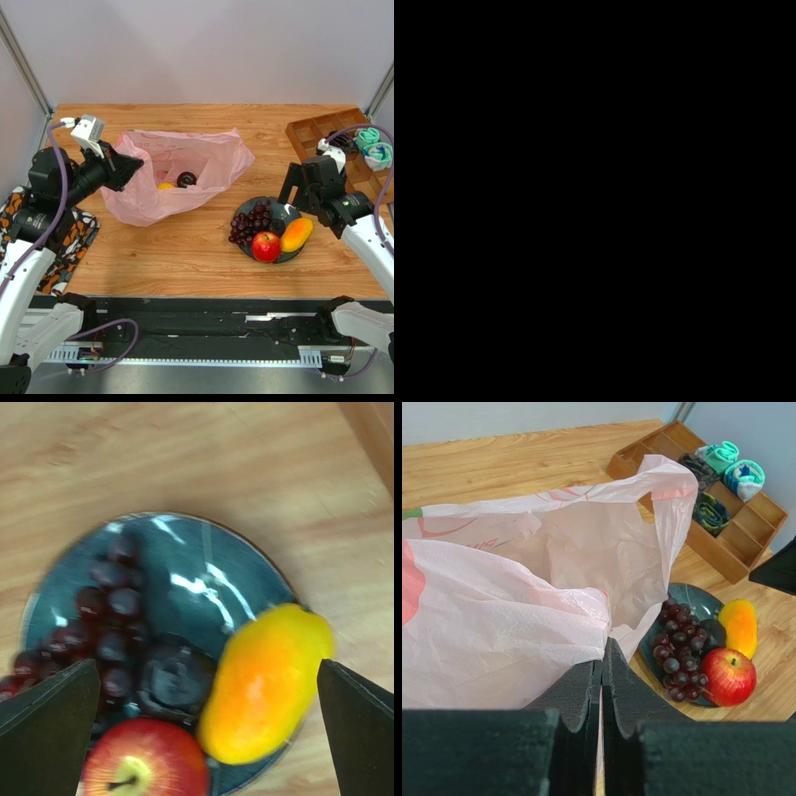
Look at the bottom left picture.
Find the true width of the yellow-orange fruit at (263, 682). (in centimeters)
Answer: approx. 6.0 centimeters
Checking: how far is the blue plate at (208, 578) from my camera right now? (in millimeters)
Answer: approx. 291 millimeters
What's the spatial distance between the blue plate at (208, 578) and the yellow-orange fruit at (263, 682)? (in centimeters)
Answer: approx. 9.3 centimeters
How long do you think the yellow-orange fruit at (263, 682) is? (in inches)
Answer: approx. 4.2 inches
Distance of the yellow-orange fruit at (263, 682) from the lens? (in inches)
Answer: approx. 9.2 inches
